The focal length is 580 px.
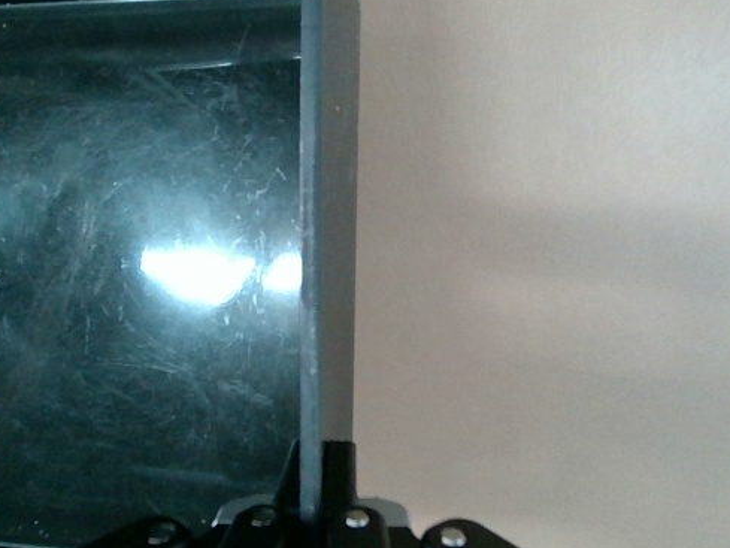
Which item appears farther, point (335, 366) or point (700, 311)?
point (700, 311)

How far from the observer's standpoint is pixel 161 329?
0.230 meters

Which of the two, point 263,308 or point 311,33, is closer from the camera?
point 311,33

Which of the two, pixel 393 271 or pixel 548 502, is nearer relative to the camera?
pixel 393 271

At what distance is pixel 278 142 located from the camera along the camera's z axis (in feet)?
0.718

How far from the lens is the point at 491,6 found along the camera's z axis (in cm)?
24.7

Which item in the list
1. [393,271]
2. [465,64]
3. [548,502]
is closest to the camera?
[465,64]

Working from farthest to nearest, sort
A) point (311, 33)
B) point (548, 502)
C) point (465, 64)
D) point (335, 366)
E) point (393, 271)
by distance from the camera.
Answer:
point (548, 502) → point (393, 271) → point (465, 64) → point (335, 366) → point (311, 33)

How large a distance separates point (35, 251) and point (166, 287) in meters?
0.059

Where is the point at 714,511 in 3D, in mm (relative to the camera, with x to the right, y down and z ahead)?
(179, 122, 295)

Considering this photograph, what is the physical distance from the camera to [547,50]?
25.0 centimetres

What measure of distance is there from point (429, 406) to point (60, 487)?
168 millimetres

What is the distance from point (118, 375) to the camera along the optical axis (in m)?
0.234

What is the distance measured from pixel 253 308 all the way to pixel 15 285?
103mm

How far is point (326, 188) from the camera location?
0.133 m

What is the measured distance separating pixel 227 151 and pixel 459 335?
0.449 feet

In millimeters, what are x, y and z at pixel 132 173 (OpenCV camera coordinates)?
(-92, -40, 227)

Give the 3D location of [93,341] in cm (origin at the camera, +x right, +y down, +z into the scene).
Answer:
(-11.1, 2.7, 23.5)

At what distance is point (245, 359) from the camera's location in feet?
0.743

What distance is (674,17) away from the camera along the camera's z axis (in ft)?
0.806

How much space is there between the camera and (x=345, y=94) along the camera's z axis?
16.0cm

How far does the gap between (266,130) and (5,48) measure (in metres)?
0.116

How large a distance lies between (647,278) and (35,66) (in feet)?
0.926
